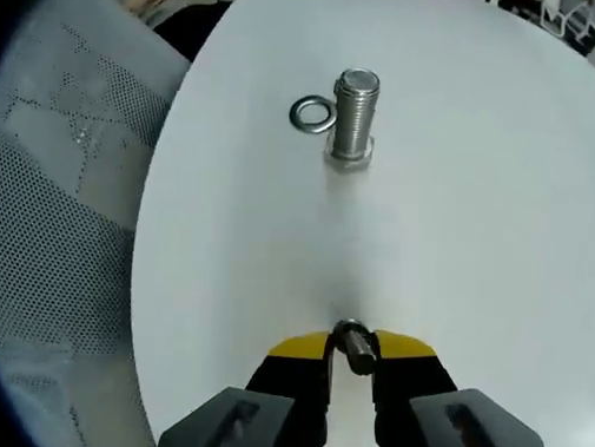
What is the distance between the camera and the spot at (265,14)? Reply in plain English. 23.3 cm or so.
What's the z-distance of the spot at (149,307) from the camera? Reply in plain English. Estimated at 15.0 cm.
Which of the spot at (497,67) and the spot at (483,145) is at the greater distance from the camera? Reply in plain English. The spot at (497,67) lies farther out.
